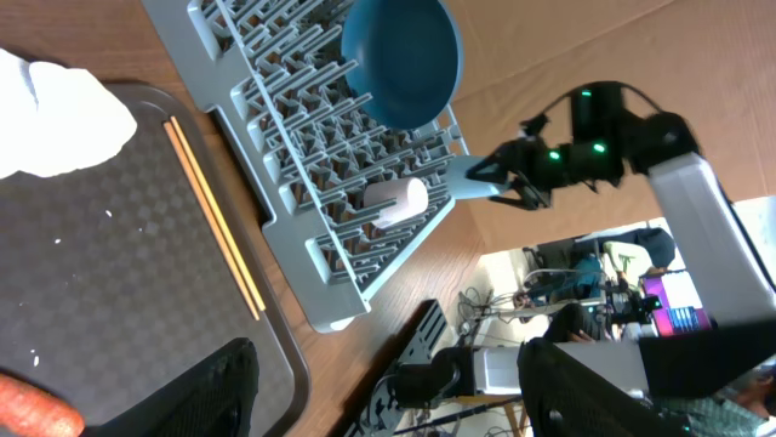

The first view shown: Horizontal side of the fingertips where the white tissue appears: left
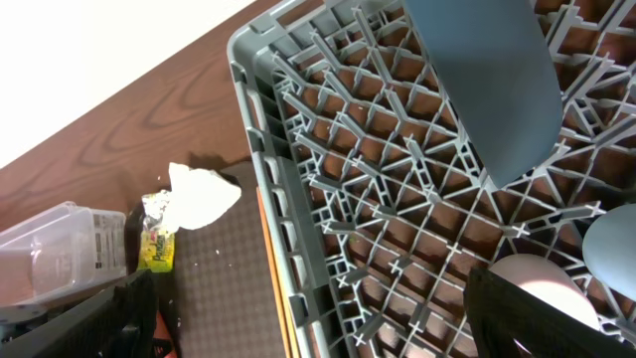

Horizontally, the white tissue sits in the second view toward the left.
